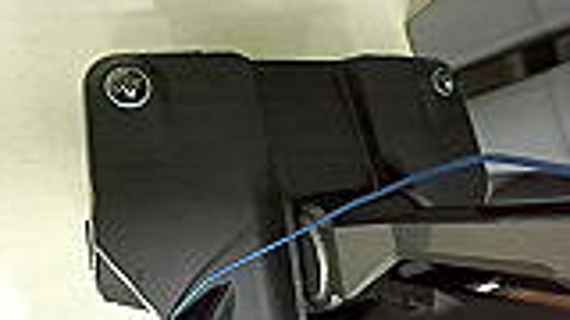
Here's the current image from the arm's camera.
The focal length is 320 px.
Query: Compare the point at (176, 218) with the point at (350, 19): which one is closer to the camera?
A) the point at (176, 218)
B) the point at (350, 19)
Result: A) the point at (176, 218)
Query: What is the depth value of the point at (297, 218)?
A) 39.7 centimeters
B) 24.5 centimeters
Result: A) 39.7 centimeters
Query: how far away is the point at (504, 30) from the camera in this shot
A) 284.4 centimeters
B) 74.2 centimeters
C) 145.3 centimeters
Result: B) 74.2 centimeters
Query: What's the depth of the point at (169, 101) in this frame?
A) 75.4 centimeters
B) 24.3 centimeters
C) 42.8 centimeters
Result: C) 42.8 centimeters
